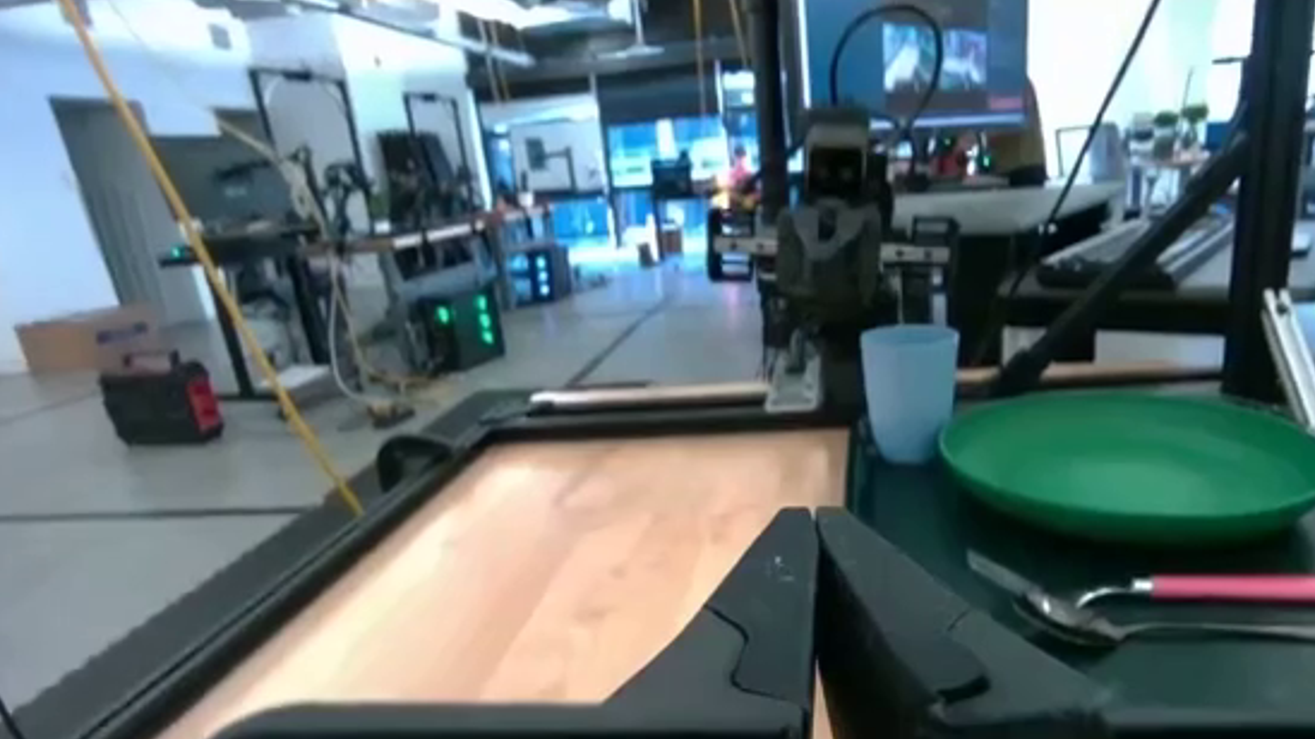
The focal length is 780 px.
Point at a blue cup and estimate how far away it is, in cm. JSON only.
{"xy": [910, 351], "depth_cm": 62.1}
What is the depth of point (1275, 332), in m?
0.657
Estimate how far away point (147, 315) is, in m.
5.029
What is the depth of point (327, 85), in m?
4.860
